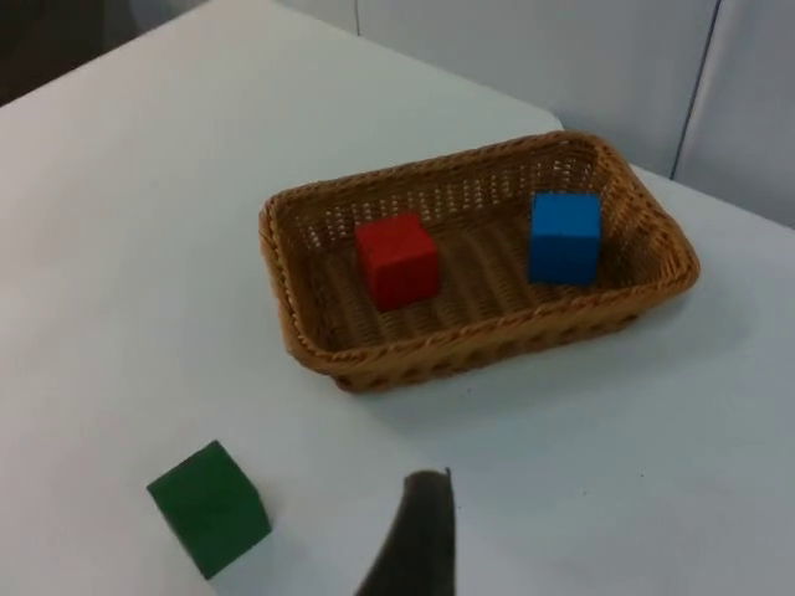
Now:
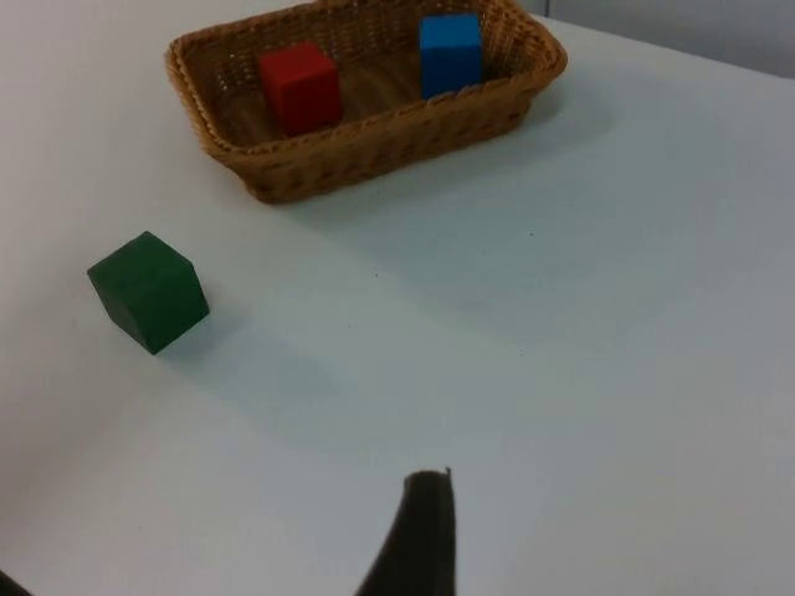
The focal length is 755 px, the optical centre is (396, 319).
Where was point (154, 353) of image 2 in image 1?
[208, 578]
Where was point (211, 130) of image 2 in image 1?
[296, 322]
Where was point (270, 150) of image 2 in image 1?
[357, 357]
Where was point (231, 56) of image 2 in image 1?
[328, 213]
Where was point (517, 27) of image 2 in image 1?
[642, 216]
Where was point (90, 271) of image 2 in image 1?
[150, 486]
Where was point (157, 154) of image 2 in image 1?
[239, 312]
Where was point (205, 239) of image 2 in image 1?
[277, 429]
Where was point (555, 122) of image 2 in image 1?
[676, 322]
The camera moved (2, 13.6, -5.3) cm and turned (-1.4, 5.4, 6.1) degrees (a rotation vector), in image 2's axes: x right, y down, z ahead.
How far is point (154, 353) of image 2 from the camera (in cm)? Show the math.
Match in image 1: (208, 578)
Lens distortion: small
Corrected for the turn = (208, 578) rotated by (1.4, -5.4, -6.1) degrees = (161, 587)
Parallax in y = 587 - 353 = 234 px
Pixels from centre = 587 - 319 = 268 px
Depth = (focal length × move down - pixels from centre × move ahead) / parallax = (755 × 13.6 - 268 × (-5.3)) / 234 = (10268 - (-1420.4)) / 234 = 11688.4 / 234 = 50.0 cm
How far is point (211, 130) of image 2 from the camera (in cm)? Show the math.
Match in image 1: (296, 322)
Lens distortion: small
Corrected for the turn = (296, 322) rotated by (1.4, -5.4, -6.1) degrees = (223, 318)
Parallax in y = 318 - 130 = 188 px
Pixels from centre = 318 - 319 = -1 px
Depth = (focal length × move down - pixels from centre × move ahead) / parallax = (755 × 13.6 - (-1) × (-5.3)) / 188 = (10268 - 5.3) / 188 = 10262.7 / 188 = 54.6 cm
